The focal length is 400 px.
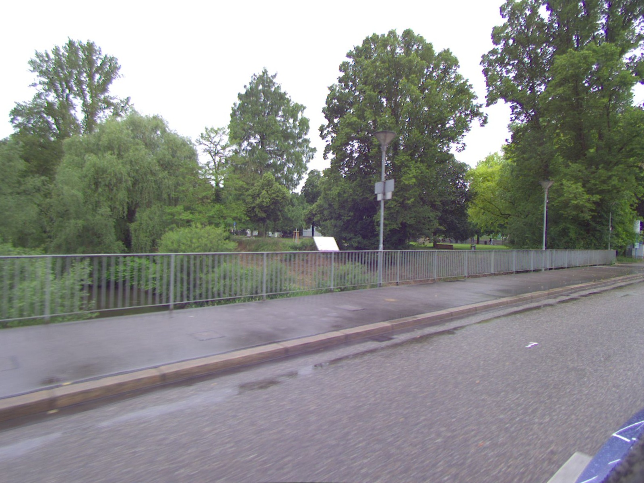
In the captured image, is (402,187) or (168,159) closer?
(402,187)

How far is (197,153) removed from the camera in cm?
5569

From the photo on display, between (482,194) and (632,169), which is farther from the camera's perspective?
(482,194)

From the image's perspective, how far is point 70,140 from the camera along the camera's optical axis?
4869cm

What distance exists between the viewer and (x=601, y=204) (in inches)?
1147

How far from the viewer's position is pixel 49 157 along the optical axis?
7185 centimetres

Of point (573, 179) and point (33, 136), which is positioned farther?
point (33, 136)

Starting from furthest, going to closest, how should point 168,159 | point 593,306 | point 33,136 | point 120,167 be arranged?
point 33,136, point 168,159, point 120,167, point 593,306

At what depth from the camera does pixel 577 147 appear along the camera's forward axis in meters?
31.0

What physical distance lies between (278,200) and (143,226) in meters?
16.7

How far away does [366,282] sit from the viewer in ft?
35.5

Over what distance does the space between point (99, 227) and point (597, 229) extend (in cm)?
4583

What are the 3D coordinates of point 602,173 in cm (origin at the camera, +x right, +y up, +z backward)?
(1752, 412, -2579)

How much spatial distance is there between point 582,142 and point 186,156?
44763 mm

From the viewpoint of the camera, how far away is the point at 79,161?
48.0m

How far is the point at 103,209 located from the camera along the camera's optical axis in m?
40.5

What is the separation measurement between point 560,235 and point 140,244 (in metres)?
43.4

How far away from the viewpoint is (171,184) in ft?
167

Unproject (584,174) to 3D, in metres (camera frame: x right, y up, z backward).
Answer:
(16.73, 4.13, -26.30)

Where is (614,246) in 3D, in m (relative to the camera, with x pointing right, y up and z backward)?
(21.14, -0.34, -29.93)

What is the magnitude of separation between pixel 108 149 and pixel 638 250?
188 feet

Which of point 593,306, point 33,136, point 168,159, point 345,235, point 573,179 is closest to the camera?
point 593,306

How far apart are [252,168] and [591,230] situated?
50.7 meters
